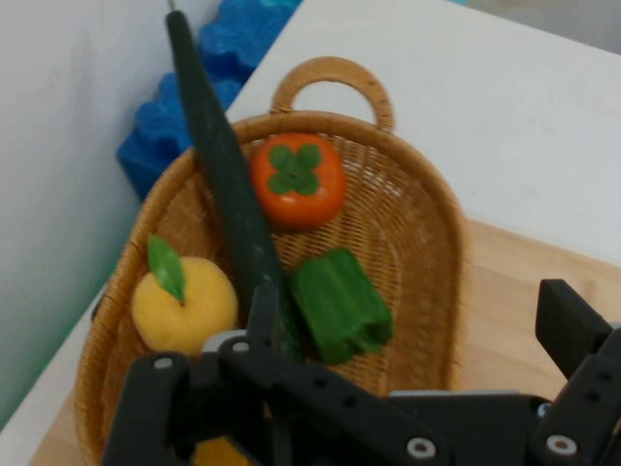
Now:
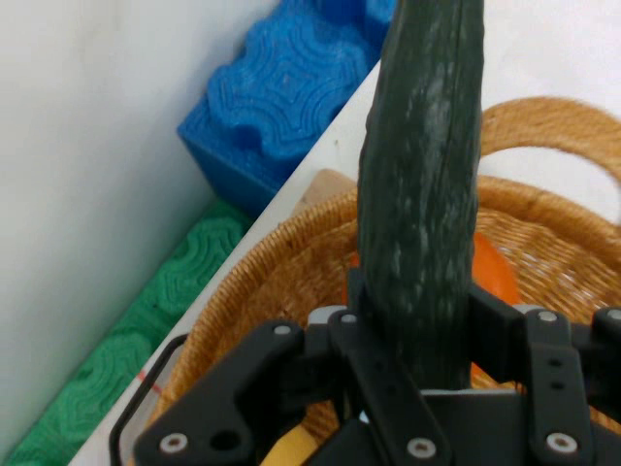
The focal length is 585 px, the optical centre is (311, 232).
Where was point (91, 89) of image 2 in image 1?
[56, 116]
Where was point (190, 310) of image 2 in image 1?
hidden
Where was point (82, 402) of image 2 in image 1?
hidden
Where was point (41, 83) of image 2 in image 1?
[24, 108]
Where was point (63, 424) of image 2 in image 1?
hidden
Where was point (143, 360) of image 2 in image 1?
hidden
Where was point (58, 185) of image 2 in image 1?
[34, 187]
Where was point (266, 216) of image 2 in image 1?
hidden
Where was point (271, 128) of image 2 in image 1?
[183, 136]
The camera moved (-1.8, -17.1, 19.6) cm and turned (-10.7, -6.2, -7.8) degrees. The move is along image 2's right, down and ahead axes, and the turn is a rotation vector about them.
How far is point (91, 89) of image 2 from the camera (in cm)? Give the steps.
In image 1: (56, 116)
Lens distortion: small
With the camera's turn undone = (56, 116) rotated by (10.7, 6.2, 7.8) degrees = (141, -27)
Disparity in y = -27 - 89 = -116 px
Pixels from centre = -27 - 232 = -259 px
Depth = (focal length * move down - pixels from centre * move ahead) / disparity = (585 * (-17.1) - (-259) * 19.6) / (-116) = (-10003.5 - (-5076.4)) / (-116) = -4927.1 / (-116) = 42.5 cm
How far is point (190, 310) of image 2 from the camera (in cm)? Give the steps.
In image 1: hidden, so can't triangulate
Depth: about 37.8 cm
